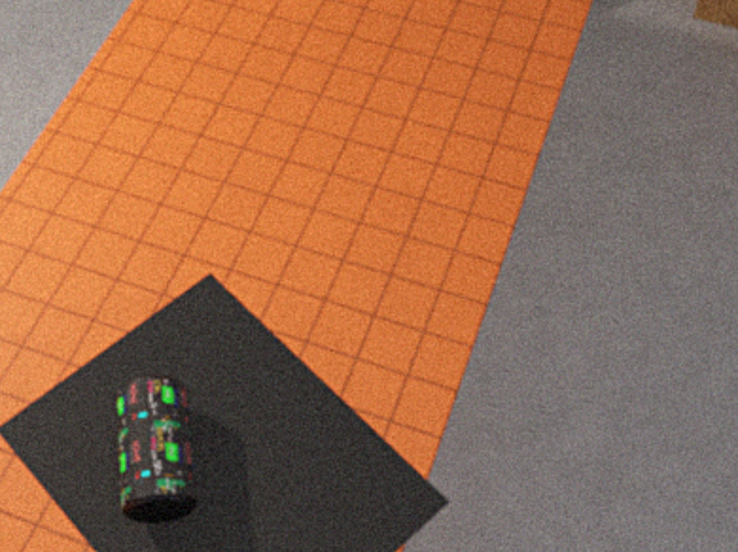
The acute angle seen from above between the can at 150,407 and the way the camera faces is 14°.
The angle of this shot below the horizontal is 56°.
